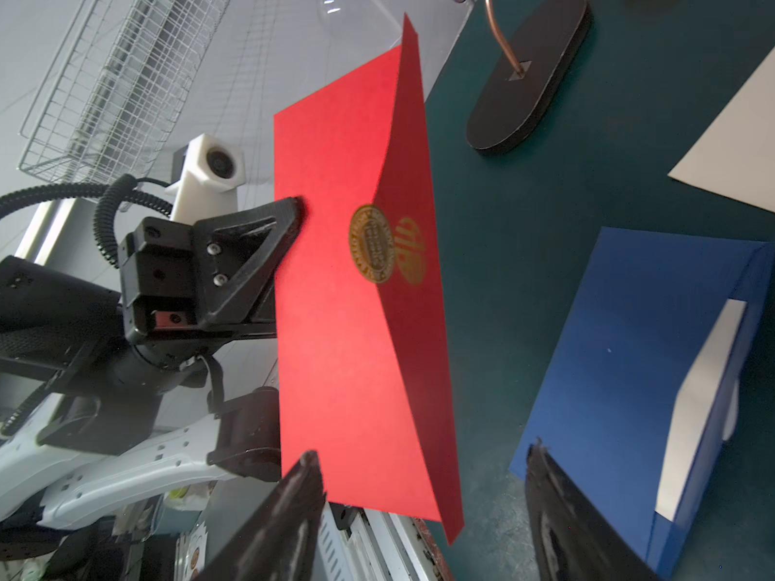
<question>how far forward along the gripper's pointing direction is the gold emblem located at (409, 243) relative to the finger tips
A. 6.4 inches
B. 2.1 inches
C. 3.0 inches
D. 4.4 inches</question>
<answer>C</answer>
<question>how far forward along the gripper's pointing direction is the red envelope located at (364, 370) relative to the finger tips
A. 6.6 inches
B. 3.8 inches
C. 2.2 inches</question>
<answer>C</answer>
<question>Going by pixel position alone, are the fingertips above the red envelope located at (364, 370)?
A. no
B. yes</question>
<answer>A</answer>
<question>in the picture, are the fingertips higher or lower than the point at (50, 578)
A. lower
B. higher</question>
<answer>B</answer>
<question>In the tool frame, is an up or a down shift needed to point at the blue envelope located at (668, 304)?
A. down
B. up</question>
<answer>A</answer>
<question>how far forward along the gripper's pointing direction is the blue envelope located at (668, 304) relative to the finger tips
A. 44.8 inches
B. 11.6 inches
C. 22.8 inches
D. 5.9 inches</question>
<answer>D</answer>
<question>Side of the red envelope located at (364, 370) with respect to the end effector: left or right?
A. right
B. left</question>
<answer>B</answer>
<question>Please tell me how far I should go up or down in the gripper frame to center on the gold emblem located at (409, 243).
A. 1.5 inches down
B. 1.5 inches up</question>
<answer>B</answer>
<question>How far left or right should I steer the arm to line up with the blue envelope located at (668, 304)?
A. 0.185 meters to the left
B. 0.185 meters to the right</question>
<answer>B</answer>
